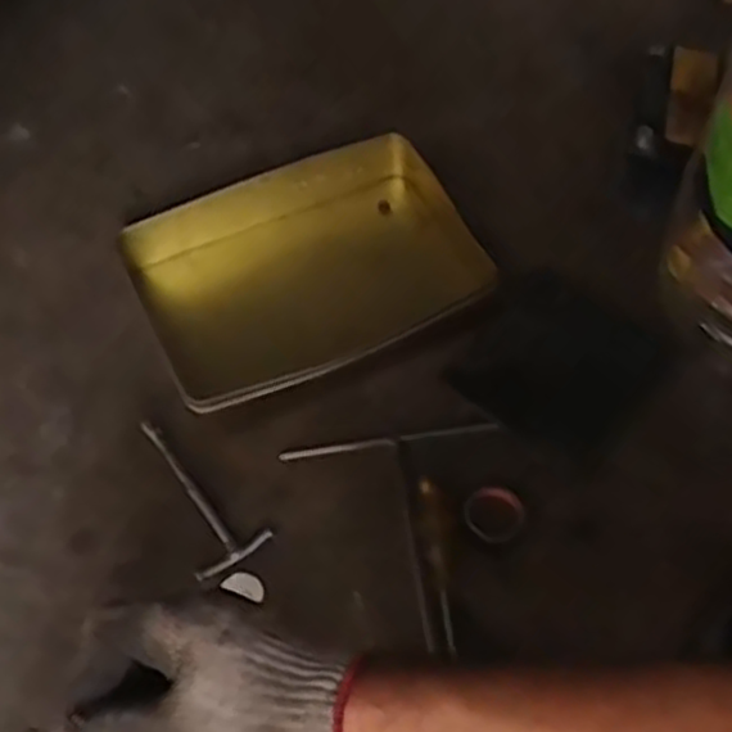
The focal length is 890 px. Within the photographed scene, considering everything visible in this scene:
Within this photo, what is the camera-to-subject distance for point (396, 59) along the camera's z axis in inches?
42.22

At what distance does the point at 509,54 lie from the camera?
101.6 centimetres

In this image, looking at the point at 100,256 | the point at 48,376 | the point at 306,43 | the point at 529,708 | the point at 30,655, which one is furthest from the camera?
the point at 306,43

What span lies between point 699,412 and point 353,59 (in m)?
0.618

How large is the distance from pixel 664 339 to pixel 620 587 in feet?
0.915

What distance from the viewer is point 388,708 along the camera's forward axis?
1.198 feet

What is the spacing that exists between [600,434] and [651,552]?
0.110 metres

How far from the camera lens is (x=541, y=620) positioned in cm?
70.1

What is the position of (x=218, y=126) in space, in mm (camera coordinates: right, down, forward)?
(-158, -261, 1018)

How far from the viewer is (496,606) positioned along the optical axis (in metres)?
0.712

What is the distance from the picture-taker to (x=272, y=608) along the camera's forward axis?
72.3 cm

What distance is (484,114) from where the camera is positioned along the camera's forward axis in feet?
3.213

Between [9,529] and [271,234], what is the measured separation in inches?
15.05

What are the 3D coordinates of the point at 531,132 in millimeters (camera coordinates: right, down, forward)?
(179, -249, 956)

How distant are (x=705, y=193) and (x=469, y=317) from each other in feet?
0.740

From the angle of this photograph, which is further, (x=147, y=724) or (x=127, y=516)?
(x=127, y=516)

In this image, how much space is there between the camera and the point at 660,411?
0.761m

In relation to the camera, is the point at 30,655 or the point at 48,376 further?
the point at 48,376

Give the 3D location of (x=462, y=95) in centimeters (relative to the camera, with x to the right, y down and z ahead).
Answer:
(11.0, -29.8, 99.8)

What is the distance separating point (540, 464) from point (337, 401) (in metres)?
0.190

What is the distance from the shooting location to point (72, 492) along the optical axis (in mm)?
777

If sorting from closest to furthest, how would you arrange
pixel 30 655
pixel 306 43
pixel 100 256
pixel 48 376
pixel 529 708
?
pixel 529 708 → pixel 30 655 → pixel 48 376 → pixel 100 256 → pixel 306 43

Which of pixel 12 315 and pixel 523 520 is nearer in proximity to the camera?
pixel 523 520
